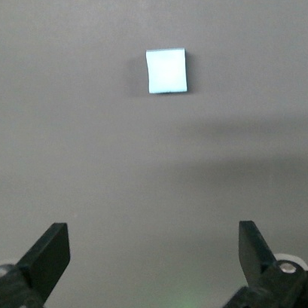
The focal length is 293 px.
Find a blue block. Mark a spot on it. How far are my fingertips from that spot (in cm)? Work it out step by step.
Where the fingertips would meet: pixel (155, 240), depth ≈ 16.4 cm
Blue block: pixel (166, 71), depth ≈ 44.4 cm
Ahead = object depth − fingertip depth = 44.4 − 16.4 = 28.0 cm
Right of the fingertips ≈ 0.0 cm
Down from the fingertips ≈ -15.2 cm
Straight-line distance = √(ahead² + right² + down²) = √(28.0² + 0.0² + (-15.2)²) = 31.9 cm
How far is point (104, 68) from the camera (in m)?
0.500
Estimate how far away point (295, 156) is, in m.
0.525
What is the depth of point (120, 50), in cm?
49.2
